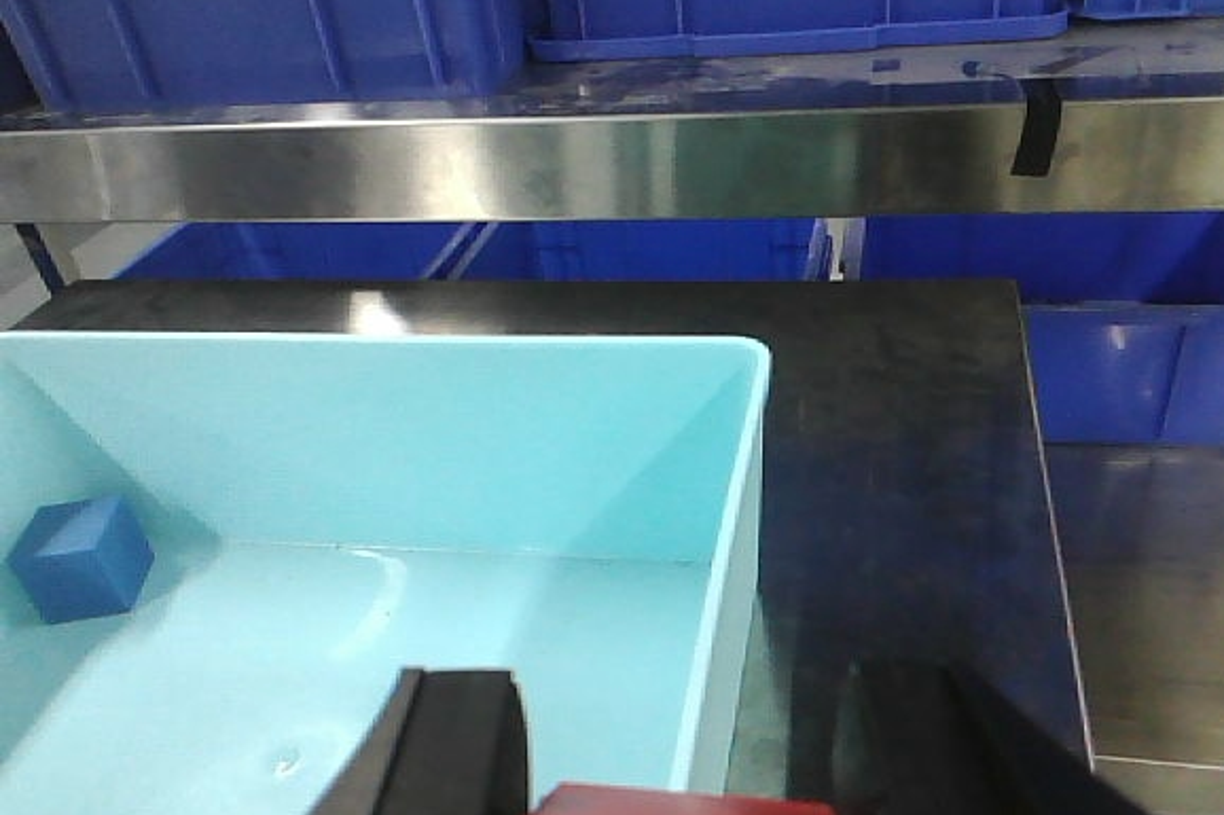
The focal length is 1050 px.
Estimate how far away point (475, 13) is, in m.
0.626
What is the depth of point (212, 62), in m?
0.660
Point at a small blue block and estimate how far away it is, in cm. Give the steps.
Location: (79, 562)
Endpoints: (70, 501), (92, 616)
Size in the image = √((92 − 70)² + (616 − 501)²) = 117 px
True size ≈ 4.8 cm
Distance from the camera = focal length × true size / size in the image = 1050 × 4.8 / 117 = 43.1 cm
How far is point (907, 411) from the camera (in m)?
0.501
